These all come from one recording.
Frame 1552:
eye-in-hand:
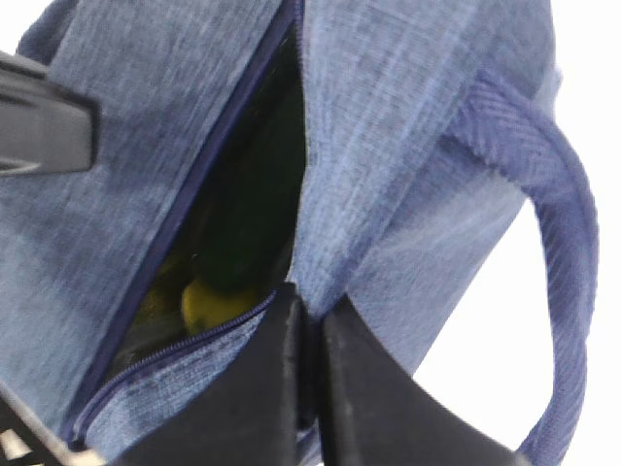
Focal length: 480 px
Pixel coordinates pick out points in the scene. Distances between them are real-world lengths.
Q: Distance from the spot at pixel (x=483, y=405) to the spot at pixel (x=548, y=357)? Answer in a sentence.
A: The real-world distance between the spot at pixel (x=548, y=357) and the spot at pixel (x=483, y=405) is approximately 4.4 centimeters.
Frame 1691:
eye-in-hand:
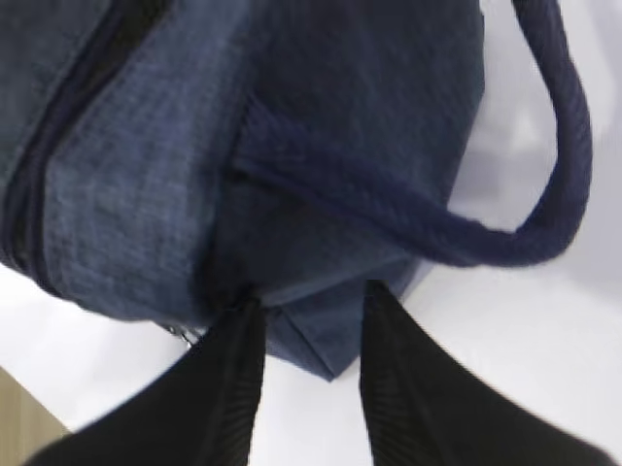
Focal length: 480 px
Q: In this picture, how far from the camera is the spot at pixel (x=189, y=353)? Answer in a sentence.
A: Along the camera's viewing axis, the spot at pixel (x=189, y=353) is 8.5 centimeters out.
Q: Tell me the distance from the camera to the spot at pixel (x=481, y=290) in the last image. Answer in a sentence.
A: The distance between the lens and the spot at pixel (x=481, y=290) in the last image is 24.6 centimeters.
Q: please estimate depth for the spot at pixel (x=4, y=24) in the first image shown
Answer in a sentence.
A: The spot at pixel (x=4, y=24) in the first image shown has a depth from the camera of 56.9 centimeters.
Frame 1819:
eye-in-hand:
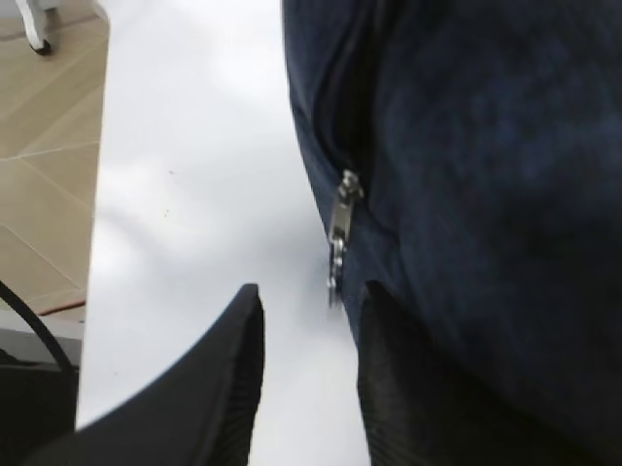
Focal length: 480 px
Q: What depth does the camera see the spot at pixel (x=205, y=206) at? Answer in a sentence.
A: The distance from the camera to the spot at pixel (x=205, y=206) is 23.5 centimeters.
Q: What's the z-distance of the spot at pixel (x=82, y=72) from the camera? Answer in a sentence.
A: The spot at pixel (x=82, y=72) has a depth from the camera of 143.6 centimeters.
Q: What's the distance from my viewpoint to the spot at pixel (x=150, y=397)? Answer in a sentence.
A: In this image, the depth of the spot at pixel (x=150, y=397) is roughly 7.1 centimeters.
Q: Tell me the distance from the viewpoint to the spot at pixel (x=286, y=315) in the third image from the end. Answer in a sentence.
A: By my estimate, the spot at pixel (x=286, y=315) in the third image from the end is 9.7 centimeters from the camera.
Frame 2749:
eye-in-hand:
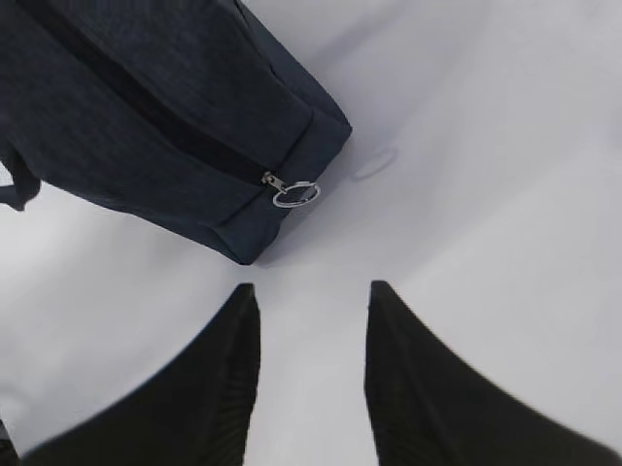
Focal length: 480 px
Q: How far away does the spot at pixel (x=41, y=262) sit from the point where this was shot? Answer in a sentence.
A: From where the picture was taken, the spot at pixel (x=41, y=262) is about 41.5 centimeters away.
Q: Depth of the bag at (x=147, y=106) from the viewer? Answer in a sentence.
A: The range from the camera to the bag at (x=147, y=106) is 21.0 centimeters.
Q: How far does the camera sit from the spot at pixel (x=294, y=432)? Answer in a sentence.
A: The spot at pixel (x=294, y=432) sits 32.2 centimeters from the camera.
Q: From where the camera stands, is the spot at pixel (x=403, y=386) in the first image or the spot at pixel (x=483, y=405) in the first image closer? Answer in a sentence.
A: From the camera's viewpoint, the closer of the spot at pixel (x=403, y=386) in the first image and the spot at pixel (x=483, y=405) in the first image is the spot at pixel (x=403, y=386) in the first image.
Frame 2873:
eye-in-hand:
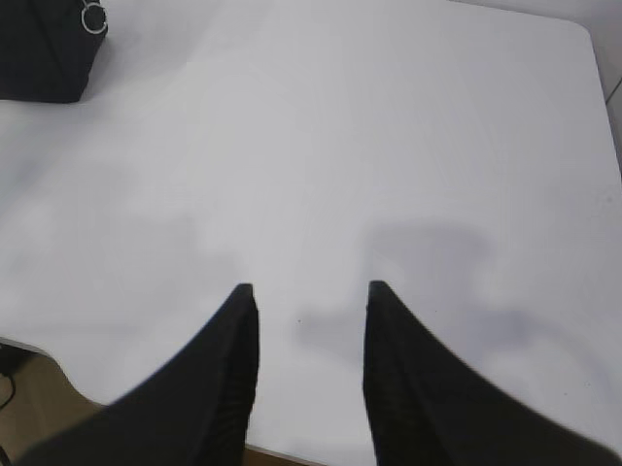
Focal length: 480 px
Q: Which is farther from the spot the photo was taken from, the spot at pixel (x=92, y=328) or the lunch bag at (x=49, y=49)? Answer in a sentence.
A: For the spot at pixel (x=92, y=328) versus the lunch bag at (x=49, y=49), the deeper object is the lunch bag at (x=49, y=49).
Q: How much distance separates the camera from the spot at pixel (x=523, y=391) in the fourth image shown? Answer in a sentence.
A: The depth of the spot at pixel (x=523, y=391) in the fourth image shown is 28.6 centimeters.
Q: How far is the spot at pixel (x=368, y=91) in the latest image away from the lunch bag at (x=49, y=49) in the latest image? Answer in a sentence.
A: The actual distance between the spot at pixel (x=368, y=91) in the latest image and the lunch bag at (x=49, y=49) in the latest image is close to 32.3 centimeters.
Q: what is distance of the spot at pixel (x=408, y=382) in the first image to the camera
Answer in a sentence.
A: The spot at pixel (x=408, y=382) in the first image has a depth from the camera of 7.6 centimeters.
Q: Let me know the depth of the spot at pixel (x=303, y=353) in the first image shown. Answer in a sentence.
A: The spot at pixel (x=303, y=353) in the first image shown appears at a camera distance of 9.8 centimeters.
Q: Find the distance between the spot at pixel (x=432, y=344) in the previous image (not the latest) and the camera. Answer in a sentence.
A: The camera's distance to the spot at pixel (x=432, y=344) in the previous image (not the latest) comes out to 8.8 centimeters.
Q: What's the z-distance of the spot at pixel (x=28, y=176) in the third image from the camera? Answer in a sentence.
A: From where the picture was taken, the spot at pixel (x=28, y=176) in the third image is about 123.1 centimeters away.
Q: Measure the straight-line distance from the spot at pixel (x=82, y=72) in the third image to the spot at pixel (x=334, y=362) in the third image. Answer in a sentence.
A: The vector from the spot at pixel (x=82, y=72) in the third image to the spot at pixel (x=334, y=362) in the third image has a length of 151.1 centimeters.
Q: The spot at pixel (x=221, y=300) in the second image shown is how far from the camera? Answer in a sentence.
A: Relative to the camera, the spot at pixel (x=221, y=300) in the second image shown sits at a depth of 11.0 centimeters.
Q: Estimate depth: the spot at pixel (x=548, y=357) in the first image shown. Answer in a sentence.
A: The spot at pixel (x=548, y=357) in the first image shown appears at a camera distance of 25.6 centimeters.
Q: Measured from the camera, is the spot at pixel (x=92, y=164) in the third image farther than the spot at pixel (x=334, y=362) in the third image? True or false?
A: True.
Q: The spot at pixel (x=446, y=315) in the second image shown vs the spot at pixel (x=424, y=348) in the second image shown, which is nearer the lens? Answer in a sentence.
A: Weighing the spot at pixel (x=446, y=315) in the second image shown against the spot at pixel (x=424, y=348) in the second image shown for camera distance, the nearer is the spot at pixel (x=424, y=348) in the second image shown.
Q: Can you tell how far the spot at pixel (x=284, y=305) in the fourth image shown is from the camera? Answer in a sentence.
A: The photo places the spot at pixel (x=284, y=305) in the fourth image shown at a depth of 34.2 centimeters.
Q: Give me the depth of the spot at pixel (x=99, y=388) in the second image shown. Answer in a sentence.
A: Along the camera's viewing axis, the spot at pixel (x=99, y=388) in the second image shown is 33.4 centimeters out.
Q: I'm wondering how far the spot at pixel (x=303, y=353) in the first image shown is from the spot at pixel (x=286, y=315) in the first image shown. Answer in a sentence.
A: The distance separating the spot at pixel (x=286, y=315) in the first image shown and the spot at pixel (x=303, y=353) in the first image shown is roughly 0.9 centimeters.
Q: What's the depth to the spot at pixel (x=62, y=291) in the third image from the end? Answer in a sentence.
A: From the lens, the spot at pixel (x=62, y=291) in the third image from the end is about 103.8 centimeters away.
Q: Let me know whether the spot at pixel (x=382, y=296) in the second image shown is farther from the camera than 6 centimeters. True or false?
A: True.
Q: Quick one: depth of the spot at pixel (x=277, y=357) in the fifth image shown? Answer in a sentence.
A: The spot at pixel (x=277, y=357) in the fifth image shown has a depth from the camera of 34.9 centimeters.
